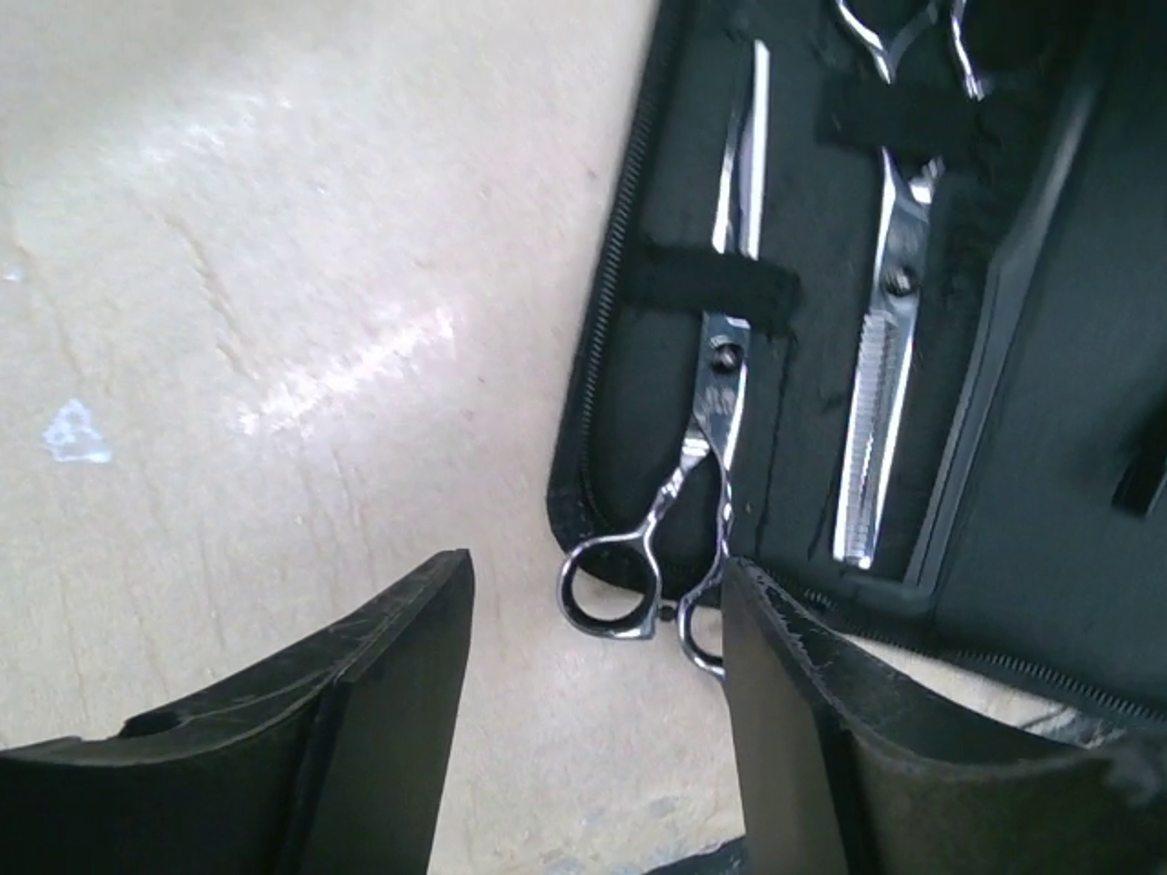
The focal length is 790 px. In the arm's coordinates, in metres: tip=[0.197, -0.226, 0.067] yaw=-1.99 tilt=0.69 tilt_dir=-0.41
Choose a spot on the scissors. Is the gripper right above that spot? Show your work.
Scissors: at (724, 385)
Spot straight below the gripper: (602, 507)
Error right in the picture: about 0.030 m
Error up in the picture: about 0.032 m
Picture right, in the arm's axes = (cos(yaw), sin(yaw)) = (cos(-1.99), sin(-1.99)) = (-0.407, -0.913)
Picture up, in the arm's axes = (-sin(yaw), cos(yaw)) = (0.913, -0.407)
Move = error right * picture right + error up * picture up = 0.030 * (-0.407, -0.913) + 0.032 * (0.913, -0.407) = (0.017, -0.040) m
Target = tip + move = (0.197, -0.226) + (0.017, -0.040) = (0.214, -0.266) m
Distance to move = sqrt(0.017^2 + (-0.040)^2) = 0.043 m
Lined up (within 0.02 m)? 0.043 >= 0.02, so no
